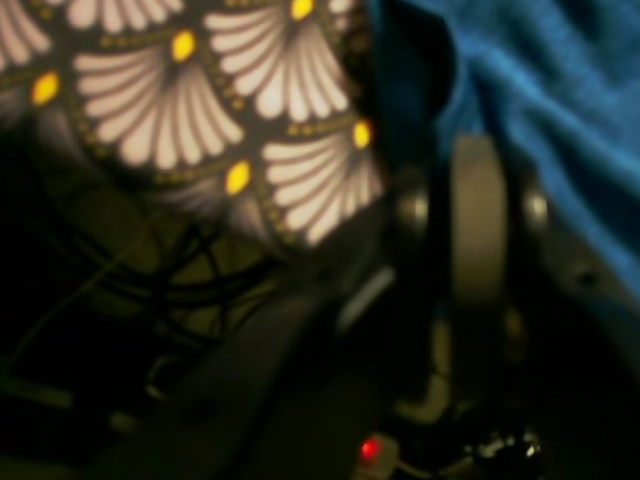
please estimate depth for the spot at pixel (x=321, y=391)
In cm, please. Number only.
7.8
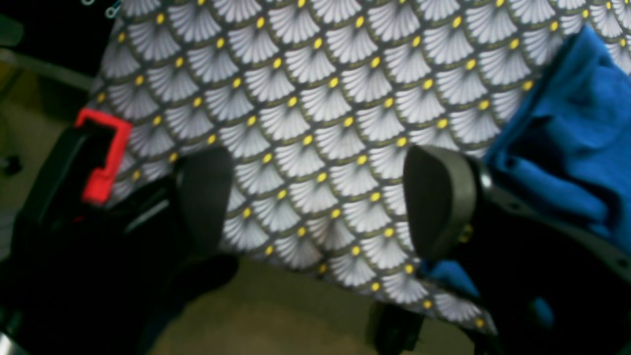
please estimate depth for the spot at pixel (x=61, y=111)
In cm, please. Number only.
96.4
